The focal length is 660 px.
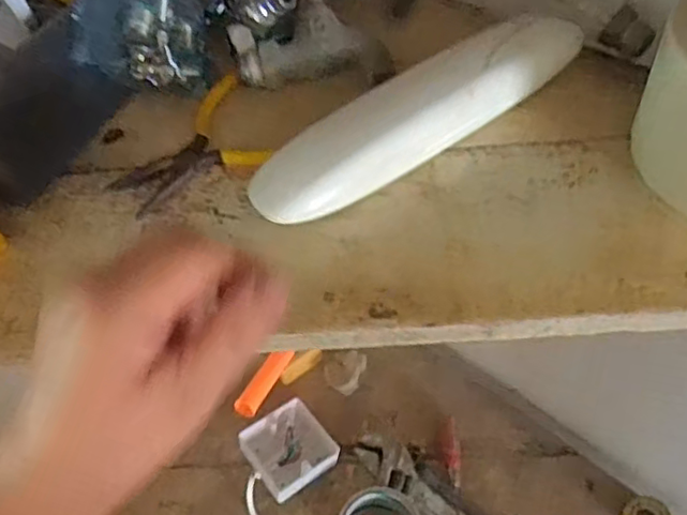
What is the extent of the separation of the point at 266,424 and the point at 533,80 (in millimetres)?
505

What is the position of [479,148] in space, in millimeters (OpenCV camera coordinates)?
(75, -60, 364)

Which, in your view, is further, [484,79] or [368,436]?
[368,436]

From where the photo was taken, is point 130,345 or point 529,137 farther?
point 529,137

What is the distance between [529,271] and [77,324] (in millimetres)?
203

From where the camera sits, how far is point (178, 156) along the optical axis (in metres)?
0.375

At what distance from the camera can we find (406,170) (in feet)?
1.155

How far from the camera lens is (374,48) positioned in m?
0.405

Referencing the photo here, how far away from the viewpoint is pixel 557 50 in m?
0.371

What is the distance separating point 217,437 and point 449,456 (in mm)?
275

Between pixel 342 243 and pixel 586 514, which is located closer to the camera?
pixel 342 243

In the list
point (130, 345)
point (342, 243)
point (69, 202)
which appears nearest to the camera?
point (130, 345)

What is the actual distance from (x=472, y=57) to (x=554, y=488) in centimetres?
53.5

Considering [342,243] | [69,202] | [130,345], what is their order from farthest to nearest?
[69,202]
[342,243]
[130,345]

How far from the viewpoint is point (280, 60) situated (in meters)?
0.396

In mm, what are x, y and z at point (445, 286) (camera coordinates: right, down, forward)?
(48, 14, 314)

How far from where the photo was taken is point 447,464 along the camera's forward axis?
0.735 meters

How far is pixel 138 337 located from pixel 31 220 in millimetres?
188

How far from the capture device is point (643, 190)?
33.7cm

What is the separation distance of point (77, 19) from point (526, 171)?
25.8cm

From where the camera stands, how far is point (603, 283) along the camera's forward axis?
30.5cm

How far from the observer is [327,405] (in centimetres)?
81.0

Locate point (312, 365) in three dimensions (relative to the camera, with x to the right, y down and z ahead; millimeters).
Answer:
(-39, 136, 835)
